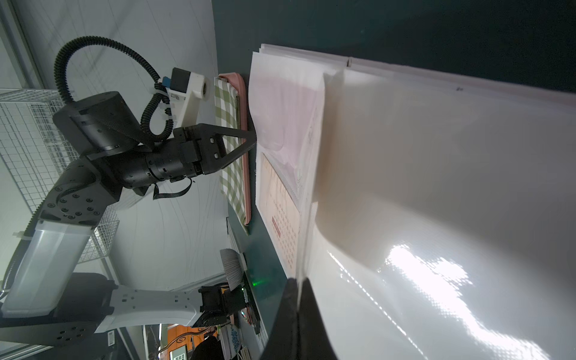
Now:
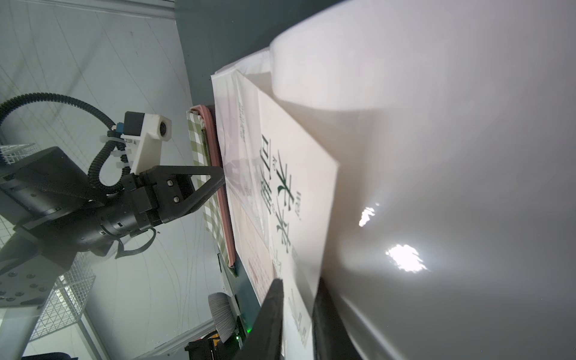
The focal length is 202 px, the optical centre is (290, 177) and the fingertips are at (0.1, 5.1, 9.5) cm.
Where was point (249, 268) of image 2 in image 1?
[272, 224]
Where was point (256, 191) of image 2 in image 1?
[297, 153]
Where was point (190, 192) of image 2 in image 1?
[224, 152]
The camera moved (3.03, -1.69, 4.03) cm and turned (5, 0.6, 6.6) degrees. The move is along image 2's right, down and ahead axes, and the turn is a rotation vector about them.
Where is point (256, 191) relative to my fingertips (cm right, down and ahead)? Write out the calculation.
Same point in image 1: (297, 153)
Lens distortion: small
Corrected for the turn = (297, 153) rotated by (-5, -0.6, -6.6) degrees = (293, 170)
Shift in x = 293 − 256 = 37 px
Pixels from centre = 293 − 290 = 3 px
Depth = (focal length × move right − pixels from centre × move ahead) ÷ shift = (202 × 3.03 − 3 × 4.03) ÷ 37 = (612.06 − 12.09) ÷ 37 = 599.97 ÷ 37 = 16.2 cm
Right of the camera = (x − centre x) × depth ÷ focal length = (256 − 290) × 16.2 ÷ 202 = -2.7 cm
Down from the camera = (y − centre y) × depth ÷ focal length = (191 − 177) × 16.2 ÷ 202 = 1.1 cm
From the fingertips = (right, down, depth) − fingertips = (-2.7, 1.1, 16.2) − (0.1, 5.1, 9.5) = (-2.8, -4.0, 6.7) cm
Is that point where the fingertips would close? no
